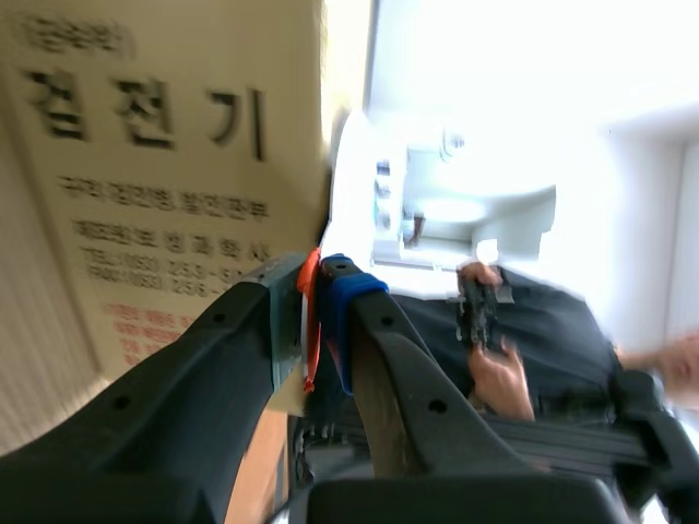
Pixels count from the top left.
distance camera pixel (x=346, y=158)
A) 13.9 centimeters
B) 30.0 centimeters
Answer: A)
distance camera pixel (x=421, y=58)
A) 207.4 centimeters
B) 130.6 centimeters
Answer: A)
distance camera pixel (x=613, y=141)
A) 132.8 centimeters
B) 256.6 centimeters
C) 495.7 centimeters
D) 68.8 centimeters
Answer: B)
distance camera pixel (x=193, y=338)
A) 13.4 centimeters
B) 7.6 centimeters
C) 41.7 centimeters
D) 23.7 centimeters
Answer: B)
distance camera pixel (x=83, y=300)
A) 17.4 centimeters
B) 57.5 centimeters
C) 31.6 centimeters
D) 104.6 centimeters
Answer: A)
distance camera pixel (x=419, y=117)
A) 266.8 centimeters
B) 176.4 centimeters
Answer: A)
